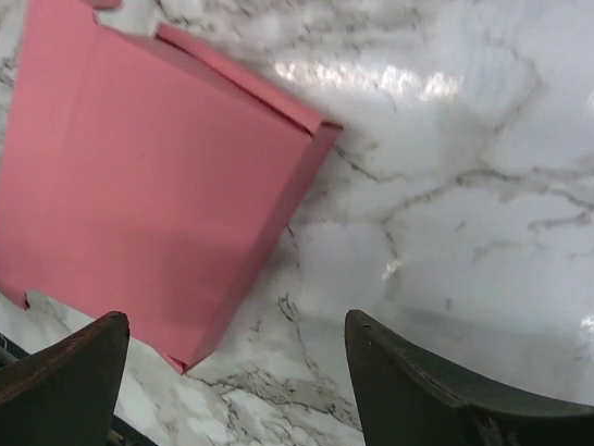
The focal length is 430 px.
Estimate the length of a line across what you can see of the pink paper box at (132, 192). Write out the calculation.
Physical size ≈ 12.4 cm
Edge pixels: (84, 312), (196, 39)
Apparent size = √((196 - 84)² + (312 - 39)²) = 295 px
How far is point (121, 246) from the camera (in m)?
0.173
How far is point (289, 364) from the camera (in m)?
0.199
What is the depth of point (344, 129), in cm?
16.2
